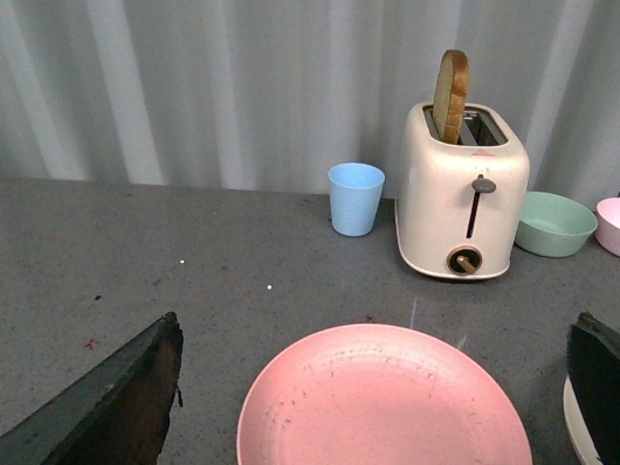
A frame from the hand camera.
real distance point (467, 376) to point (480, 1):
0.477 metres
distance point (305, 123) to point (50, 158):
0.434 metres
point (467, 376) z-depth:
0.418 metres
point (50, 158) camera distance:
0.791 metres
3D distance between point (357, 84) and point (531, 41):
0.242 metres
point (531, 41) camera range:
0.613 metres
